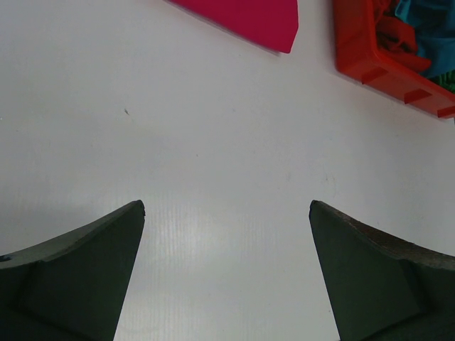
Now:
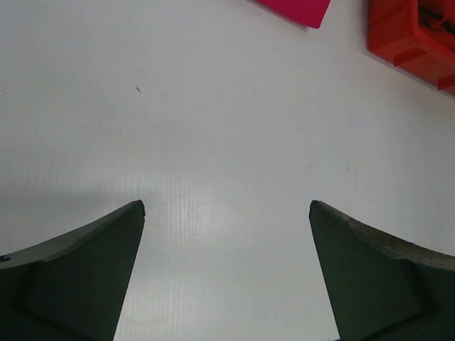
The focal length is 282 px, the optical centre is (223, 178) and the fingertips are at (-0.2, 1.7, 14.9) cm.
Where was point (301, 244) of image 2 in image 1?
[286, 251]
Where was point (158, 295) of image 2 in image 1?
[149, 304]
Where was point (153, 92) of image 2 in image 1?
[139, 113]
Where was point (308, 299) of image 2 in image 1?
[294, 305]
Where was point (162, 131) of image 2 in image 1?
[149, 149]
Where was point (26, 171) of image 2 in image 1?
[23, 191]
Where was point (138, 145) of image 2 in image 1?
[127, 162]
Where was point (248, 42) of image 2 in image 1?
[225, 67]
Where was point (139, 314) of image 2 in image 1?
[132, 322]
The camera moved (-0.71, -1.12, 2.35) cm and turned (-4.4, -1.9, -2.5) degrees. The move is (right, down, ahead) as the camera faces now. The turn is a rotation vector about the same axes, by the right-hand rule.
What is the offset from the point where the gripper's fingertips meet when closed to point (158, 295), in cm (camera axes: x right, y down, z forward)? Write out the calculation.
Match in image 1: (149, 304)
Lens distortion: small
With the camera's turn undone = (149, 304) rotated by (4.4, 1.9, 2.5) degrees = (156, 275)
Disparity in y = 275 - 295 = -20 px
Pixels from centre = 275 - 178 = 97 px
Depth = (focal length × move down - pixels from centre × move ahead) / disparity = (282 × (-1.12) - 97 × 2.35) / (-20) = (-315.84 - 227.95) / (-20) = -543.79 / (-20) = 27.2 cm
Right of the camera = (x - centre x) × depth / focal length = (158 - 223) × 27.2 / 282 = -6.3 cm
Down from the camera = (y - centre y) × depth / focal length = (295 - 178) × 27.2 / 282 = 11.3 cm
From the fingertips = (right, down, depth) - fingertips = (-6.3, 11.3, 27.2) - (-0.2, 1.7, 14.9) = (-6.1, 9.6, 12.3) cm
Between the fingers? no
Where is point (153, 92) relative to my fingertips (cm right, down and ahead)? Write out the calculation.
Match in image 1: (139, 113)
Lens distortion: small
With the camera's turn undone = (139, 113) rotated by (4.4, 1.9, 2.5) degrees = (151, 87)
Disparity in y = 87 - 92 = -5 px, too small to triangulate
Estimated depth ≈ 27.3 cm
Right of the camera = (x - centre x) × depth / focal length = (153 - 223) × 27.3 / 282 = -6.8 cm
Down from the camera = (y - centre y) × depth / focal length = (92 - 178) × 27.3 / 282 = -8.3 cm
From the fingertips = (right, down, depth) - fingertips = (-6.8, -8.3, 27.3) - (-0.2, 1.7, 14.9) = (-6.6, -10.0, 12.4) cm
Between the fingers? no
